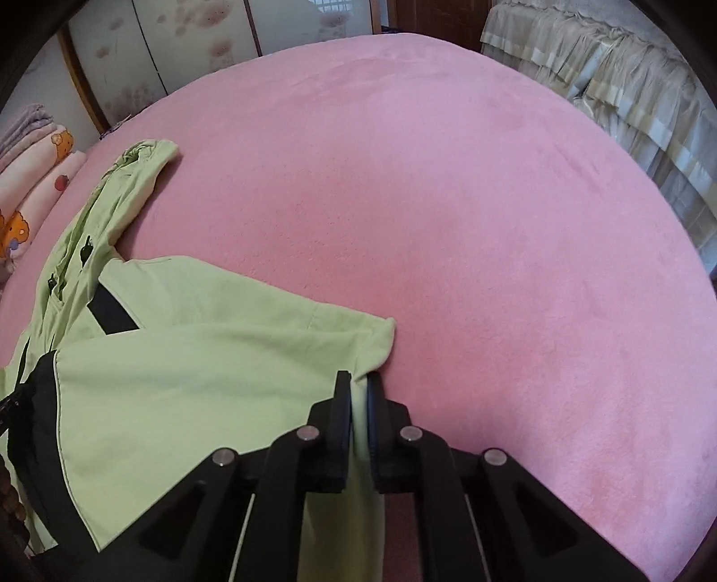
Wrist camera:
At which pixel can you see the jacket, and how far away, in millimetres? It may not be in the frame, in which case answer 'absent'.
179,381, 109 millimetres
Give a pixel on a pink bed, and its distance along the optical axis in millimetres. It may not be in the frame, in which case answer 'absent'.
493,223, 137 millimetres
